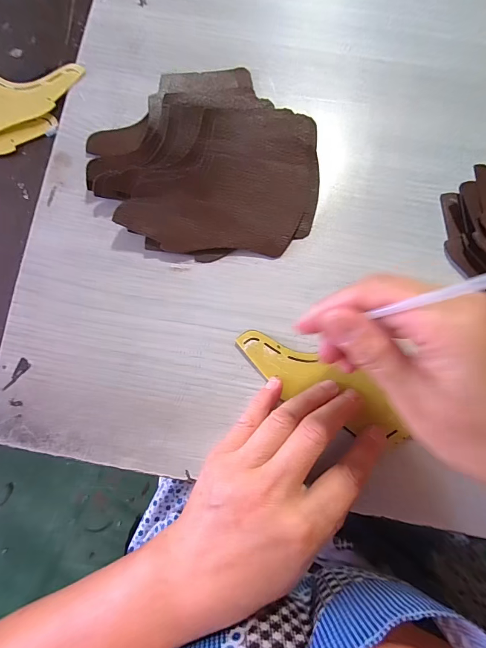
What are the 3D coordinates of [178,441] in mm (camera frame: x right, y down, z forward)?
(-45, 82, 238)

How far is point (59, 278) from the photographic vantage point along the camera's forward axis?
0.261m

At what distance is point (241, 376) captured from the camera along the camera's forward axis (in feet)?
0.813

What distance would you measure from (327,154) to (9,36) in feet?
0.996

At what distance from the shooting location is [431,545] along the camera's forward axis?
1.260ft

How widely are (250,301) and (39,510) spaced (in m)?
1.148

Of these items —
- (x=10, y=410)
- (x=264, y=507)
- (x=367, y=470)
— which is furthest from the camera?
(x=10, y=410)

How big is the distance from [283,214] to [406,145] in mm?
125

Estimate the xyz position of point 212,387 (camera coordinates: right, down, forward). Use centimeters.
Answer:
(-2.2, 4.6, 24.7)

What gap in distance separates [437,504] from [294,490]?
0.378 feet

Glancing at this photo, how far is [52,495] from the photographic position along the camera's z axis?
3.351 ft

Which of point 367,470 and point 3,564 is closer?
point 367,470

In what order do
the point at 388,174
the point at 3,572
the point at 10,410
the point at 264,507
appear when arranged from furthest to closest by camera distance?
the point at 3,572, the point at 388,174, the point at 10,410, the point at 264,507

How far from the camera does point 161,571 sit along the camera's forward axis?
200 millimetres

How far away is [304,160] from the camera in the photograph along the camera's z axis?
0.849 ft

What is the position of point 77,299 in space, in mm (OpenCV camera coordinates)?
(-126, -19, 259)

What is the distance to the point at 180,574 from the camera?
0.196 metres

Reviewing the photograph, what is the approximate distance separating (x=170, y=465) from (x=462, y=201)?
0.291 metres

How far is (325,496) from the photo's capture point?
0.627 feet

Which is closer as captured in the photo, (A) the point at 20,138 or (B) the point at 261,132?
(B) the point at 261,132

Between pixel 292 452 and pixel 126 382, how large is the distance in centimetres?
12.8

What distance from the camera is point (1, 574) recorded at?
1.024 m

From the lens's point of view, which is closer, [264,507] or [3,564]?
[264,507]
